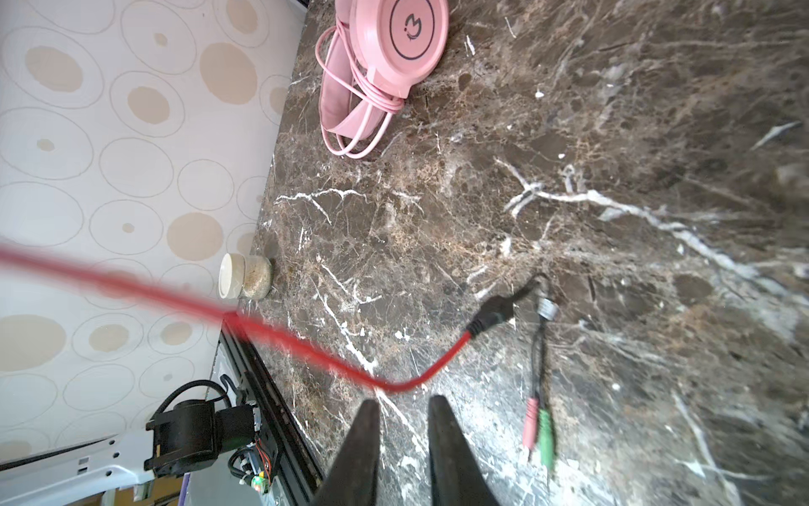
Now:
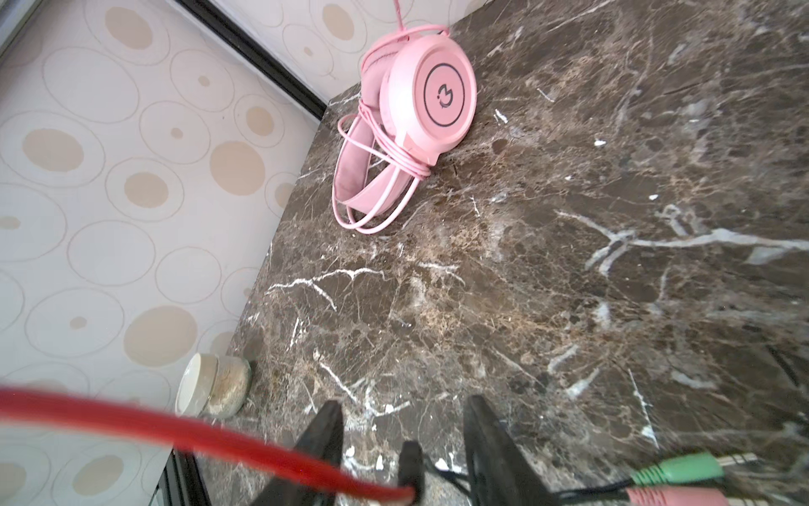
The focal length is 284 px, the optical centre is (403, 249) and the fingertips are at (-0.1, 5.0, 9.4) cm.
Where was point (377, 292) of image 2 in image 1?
[361, 213]
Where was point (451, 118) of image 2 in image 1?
[420, 50]
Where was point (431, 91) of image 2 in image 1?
[397, 23]
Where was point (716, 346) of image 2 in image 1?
[562, 273]
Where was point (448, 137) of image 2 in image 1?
[417, 70]
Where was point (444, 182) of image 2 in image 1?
[416, 114]
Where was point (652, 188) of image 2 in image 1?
[562, 147]
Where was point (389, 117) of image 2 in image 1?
[359, 51]
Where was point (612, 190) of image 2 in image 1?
[536, 144]
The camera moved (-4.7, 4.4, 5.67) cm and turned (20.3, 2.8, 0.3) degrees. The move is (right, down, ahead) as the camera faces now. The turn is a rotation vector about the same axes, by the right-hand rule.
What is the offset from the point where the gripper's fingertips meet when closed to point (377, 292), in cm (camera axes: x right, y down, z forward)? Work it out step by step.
Match in image 1: (361, 213)
Lens distortion: small
With the camera's turn undone = (361, 213) rotated by (-20.3, -2.8, -0.3) degrees = (346, 315)
Shift in x = 346 - 377 = -31 px
Pixels from centre = 346 - 403 = -57 px
Depth = (focal length * move right - pixels from centre * move ahead) / shift = (284 * (-4.7) - (-57) * 5.67) / (-31) = (-1334.8 - (-323.19)) / (-31) = -1011.61 / (-31) = 32.6 cm
Right of the camera ≈ -3.0 cm
Down from the camera ≈ 4.6 cm
From the fingertips = (right, down, depth) - fingertips = (-3.0, 4.6, 32.6) - (-0.1, 5.0, 9.4) = (-2.9, -0.4, 23.2) cm
Between the fingers? no
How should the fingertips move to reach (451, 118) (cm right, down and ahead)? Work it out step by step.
Match in image 1: (420, 50)
Lens distortion: small
With the camera's turn undone = (420, 50) rotated by (-20.3, -2.8, -0.3) degrees = (404, 175)
Shift in y = 175 - 118 = 57 px
Pixels from centre = 175 - 249 = -74 px
Depth = (focal length * move down - pixels from centre * move ahead) / shift = (284 * 4.4 - (-74) * 5.67) / 57 = (1249.6 - (-419.58)) / 57 = 1669.18 / 57 = 29.3 cm
Right of the camera ≈ 4.9 cm
Down from the camera ≈ -12.7 cm
From the fingertips = (right, down, depth) - fingertips = (4.9, -12.7, 29.3) - (-0.1, 5.0, 9.4) = (5.0, -17.7, 19.9) cm
Between the fingers? no
